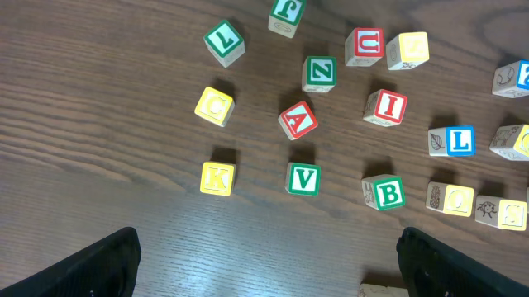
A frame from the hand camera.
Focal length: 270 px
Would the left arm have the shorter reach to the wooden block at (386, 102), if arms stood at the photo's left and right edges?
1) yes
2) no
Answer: 2)
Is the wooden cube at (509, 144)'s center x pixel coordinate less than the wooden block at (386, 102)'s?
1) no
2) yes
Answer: 1)
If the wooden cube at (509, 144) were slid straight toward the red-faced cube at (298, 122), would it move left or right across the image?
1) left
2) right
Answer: 1)
